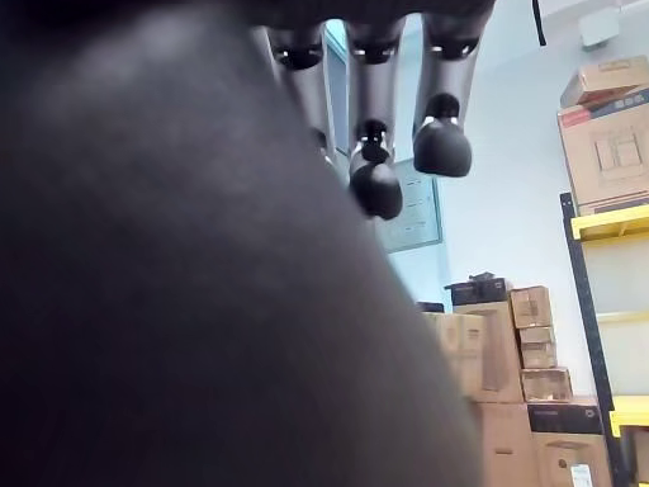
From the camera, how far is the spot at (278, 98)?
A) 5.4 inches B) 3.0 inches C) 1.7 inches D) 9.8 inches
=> B) 3.0 inches
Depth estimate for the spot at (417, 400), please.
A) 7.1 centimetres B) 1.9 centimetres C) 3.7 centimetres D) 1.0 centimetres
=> A) 7.1 centimetres
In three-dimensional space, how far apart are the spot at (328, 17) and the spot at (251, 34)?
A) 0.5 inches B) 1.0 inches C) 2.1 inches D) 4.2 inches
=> A) 0.5 inches
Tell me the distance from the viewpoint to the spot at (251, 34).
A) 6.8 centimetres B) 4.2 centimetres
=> A) 6.8 centimetres
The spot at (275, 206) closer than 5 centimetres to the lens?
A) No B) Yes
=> A) No
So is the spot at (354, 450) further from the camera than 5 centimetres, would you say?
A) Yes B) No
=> A) Yes
